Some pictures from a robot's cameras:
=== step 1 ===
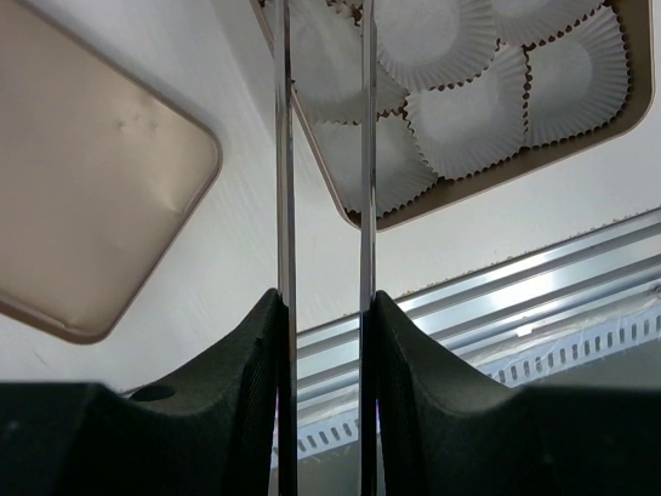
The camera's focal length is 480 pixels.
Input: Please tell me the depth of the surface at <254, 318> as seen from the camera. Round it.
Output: about 12 cm
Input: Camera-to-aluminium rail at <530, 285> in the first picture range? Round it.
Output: about 37 cm
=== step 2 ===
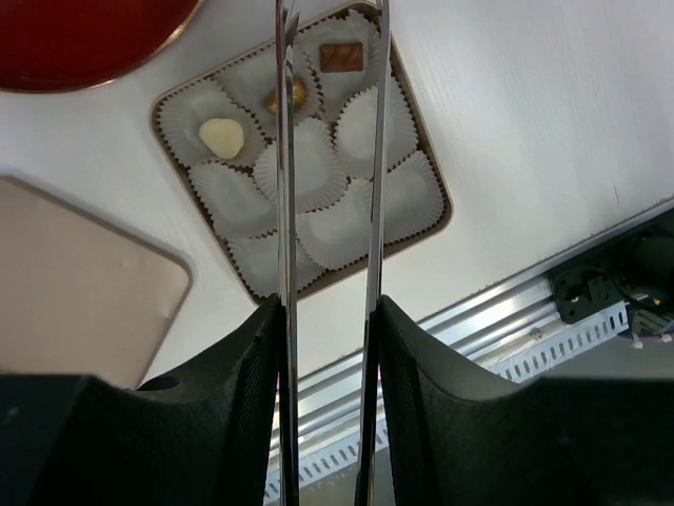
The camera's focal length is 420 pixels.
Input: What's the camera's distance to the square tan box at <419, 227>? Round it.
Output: about 36 cm
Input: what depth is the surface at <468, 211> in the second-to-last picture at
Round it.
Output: about 34 cm
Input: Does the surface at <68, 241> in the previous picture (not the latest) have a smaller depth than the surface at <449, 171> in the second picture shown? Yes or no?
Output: yes
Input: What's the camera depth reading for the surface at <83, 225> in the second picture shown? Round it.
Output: about 35 cm
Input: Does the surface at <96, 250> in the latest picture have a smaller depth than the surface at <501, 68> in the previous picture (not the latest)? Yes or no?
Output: no
